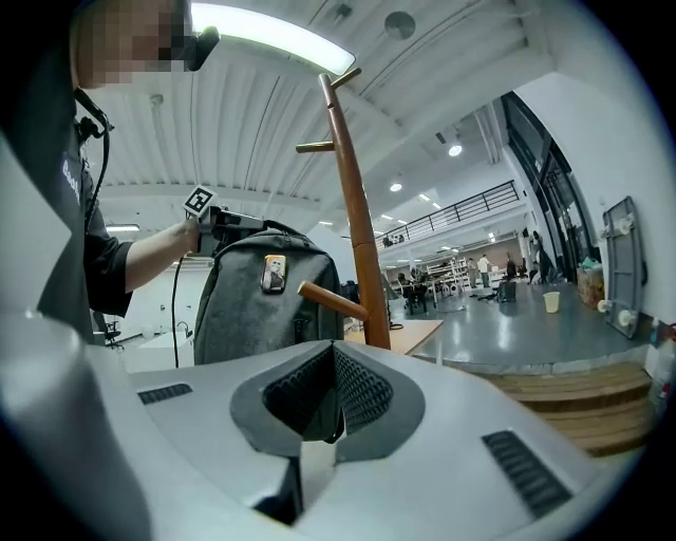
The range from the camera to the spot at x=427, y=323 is 4.2 feet.
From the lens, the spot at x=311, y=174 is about 7.2 feet away.
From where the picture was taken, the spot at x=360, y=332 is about 4.7 feet away.
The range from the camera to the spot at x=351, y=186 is 0.7 feet.
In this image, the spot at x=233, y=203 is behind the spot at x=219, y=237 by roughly 7.1 feet.
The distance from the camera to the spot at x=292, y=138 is 5.0 feet.
